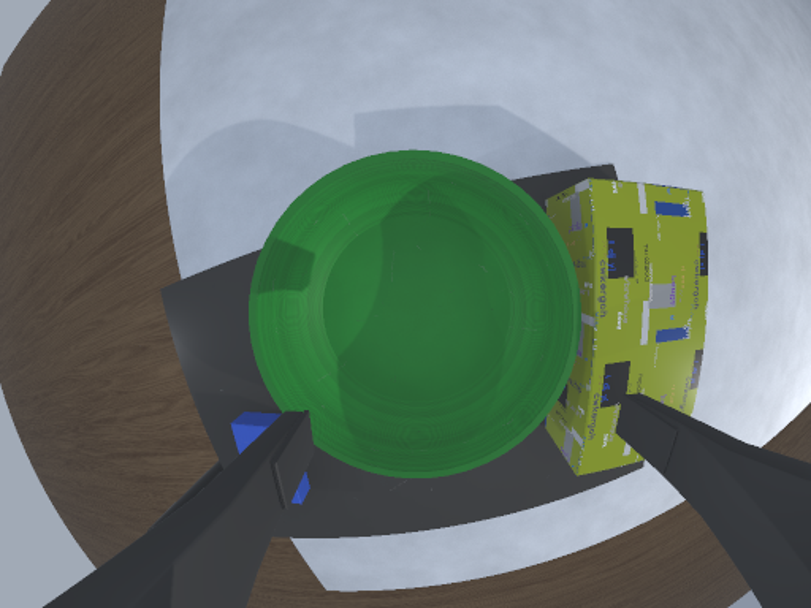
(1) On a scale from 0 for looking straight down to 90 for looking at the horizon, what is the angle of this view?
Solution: 8°
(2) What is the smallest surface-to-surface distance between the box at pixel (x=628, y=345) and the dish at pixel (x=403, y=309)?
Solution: 5 mm
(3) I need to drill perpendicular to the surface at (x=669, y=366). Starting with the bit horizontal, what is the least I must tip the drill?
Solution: 90°
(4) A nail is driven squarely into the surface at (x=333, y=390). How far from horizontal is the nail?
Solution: 32°
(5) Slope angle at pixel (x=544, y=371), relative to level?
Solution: 79°
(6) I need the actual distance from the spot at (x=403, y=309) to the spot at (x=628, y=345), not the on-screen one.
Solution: 113 mm
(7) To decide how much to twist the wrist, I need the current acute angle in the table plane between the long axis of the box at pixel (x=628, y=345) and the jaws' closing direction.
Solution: 87°
